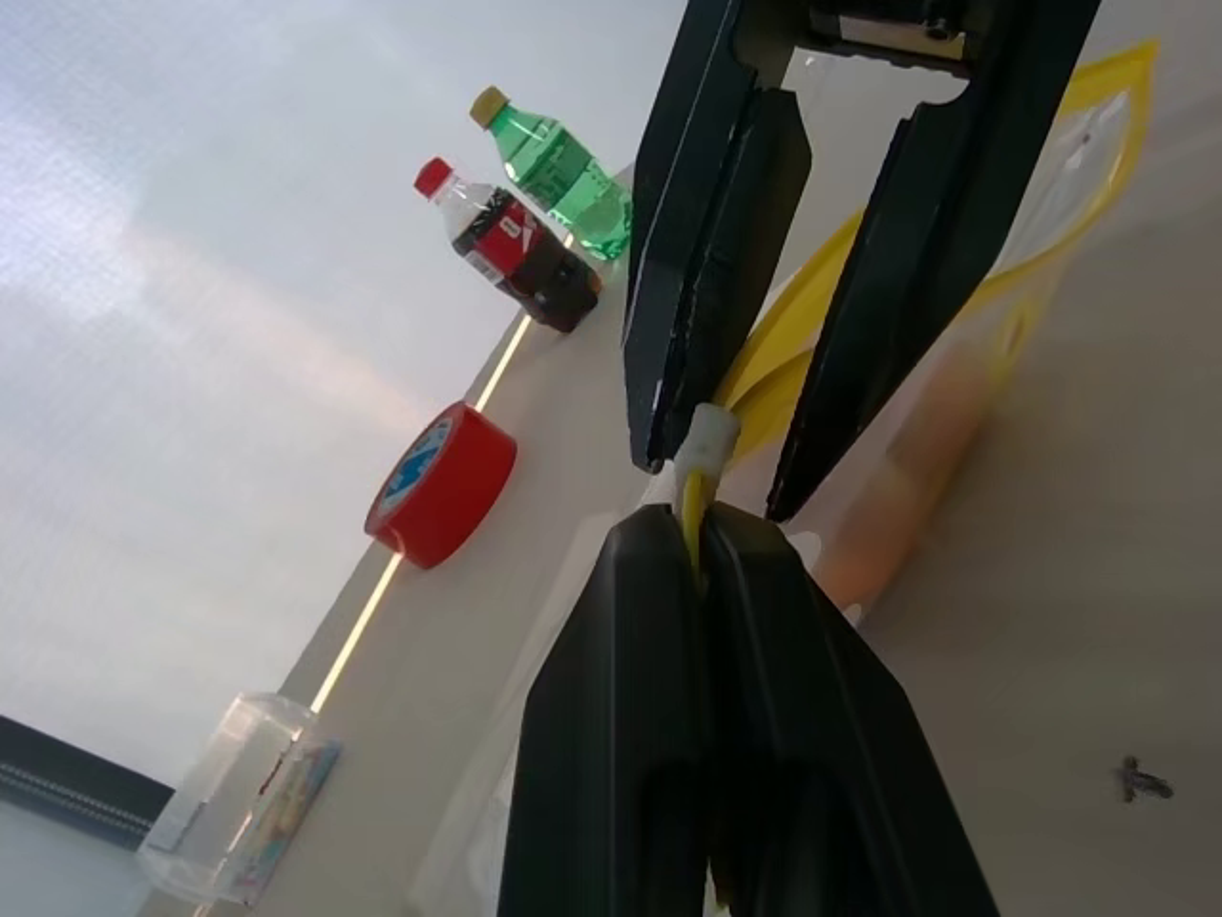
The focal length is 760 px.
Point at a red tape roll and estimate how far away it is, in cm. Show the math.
Pixel: (447, 478)
Opposite edges: (397, 551), (489, 422)
Span in pixels = √((489 - 397)² + (551 - 422)²) = 158 px
Actual span ≈ 10.3 cm
Distance = focal length × actual span / span in pixels = 760 × 10.3 / 158 = 49.5 cm
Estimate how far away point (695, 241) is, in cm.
10.2
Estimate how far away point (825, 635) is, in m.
0.067
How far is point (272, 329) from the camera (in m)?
0.819
